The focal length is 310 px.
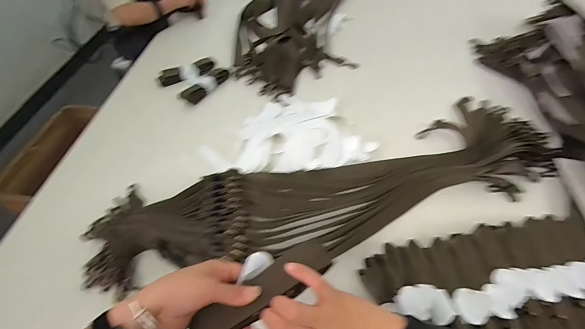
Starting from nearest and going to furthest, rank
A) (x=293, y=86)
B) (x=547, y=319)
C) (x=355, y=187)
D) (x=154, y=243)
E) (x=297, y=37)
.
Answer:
(x=547, y=319)
(x=154, y=243)
(x=355, y=187)
(x=293, y=86)
(x=297, y=37)

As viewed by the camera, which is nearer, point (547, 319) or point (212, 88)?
point (547, 319)

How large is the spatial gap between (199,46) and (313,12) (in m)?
0.472

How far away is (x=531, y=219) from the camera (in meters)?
0.559

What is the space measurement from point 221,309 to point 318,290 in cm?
11.5

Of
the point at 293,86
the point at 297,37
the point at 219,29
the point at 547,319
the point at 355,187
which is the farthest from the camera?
the point at 219,29

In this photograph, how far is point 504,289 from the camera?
1.536 ft

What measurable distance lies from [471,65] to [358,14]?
0.492 meters

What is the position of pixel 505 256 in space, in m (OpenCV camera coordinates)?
(0.360, 0.156, 0.520)

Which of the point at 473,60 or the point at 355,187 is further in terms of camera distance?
the point at 473,60

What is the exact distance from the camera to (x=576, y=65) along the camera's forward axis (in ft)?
2.545

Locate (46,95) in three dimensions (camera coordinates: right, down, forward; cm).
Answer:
(-171.6, -48.3, 214.1)

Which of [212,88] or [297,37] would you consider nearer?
[212,88]

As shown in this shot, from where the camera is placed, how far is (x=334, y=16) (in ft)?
4.003

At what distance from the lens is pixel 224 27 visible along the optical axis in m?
1.299

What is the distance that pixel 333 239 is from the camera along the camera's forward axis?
0.603 m

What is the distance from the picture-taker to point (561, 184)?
2.231 feet

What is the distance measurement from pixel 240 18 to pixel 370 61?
0.571 m

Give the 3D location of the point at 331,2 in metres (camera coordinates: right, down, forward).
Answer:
(0.163, -0.670, 1.266)

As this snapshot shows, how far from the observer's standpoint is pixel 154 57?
1.127m

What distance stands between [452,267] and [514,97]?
635 millimetres

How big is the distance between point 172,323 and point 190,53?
1080 millimetres

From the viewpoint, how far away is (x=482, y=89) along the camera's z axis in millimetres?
926
